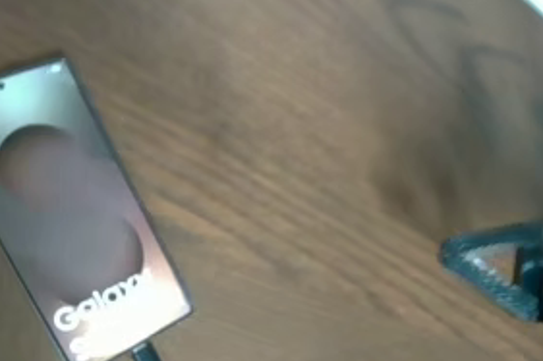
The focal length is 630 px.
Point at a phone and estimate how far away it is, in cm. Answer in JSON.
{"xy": [26, 143], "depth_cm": 33.4}
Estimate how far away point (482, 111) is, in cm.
57.1
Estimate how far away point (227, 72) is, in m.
0.42
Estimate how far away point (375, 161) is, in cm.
48.8
